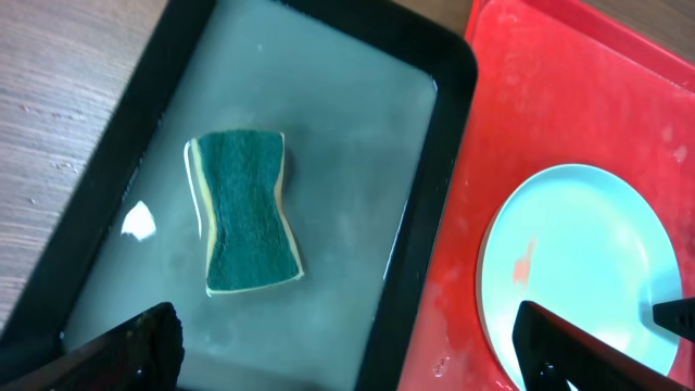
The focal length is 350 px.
Operator: How much do the fingers need to go left or right to get in line with the red tray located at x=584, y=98 (metres)?
Robot: right 0.212
Operator: how far forward must the claw go to be level with the white plate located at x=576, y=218
[metres]
Robot: 0.180
Operator: If the hand keeps moving straight where it points, how far until the fingertips are level with the red tray (metres)?
Robot: 0.249
Operator: Tell me the sideways offset of the white plate relative to the end effector. [metres]
Robot: right 0.188
Operator: vertical offset of the red tray from the tool axis in the end effector's frame (metres)?
Robot: up 0.014
Operator: Can you confirm the jaws are lined up with the sponge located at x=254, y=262 to within 0.03 metres? (yes/no)
Robot: no
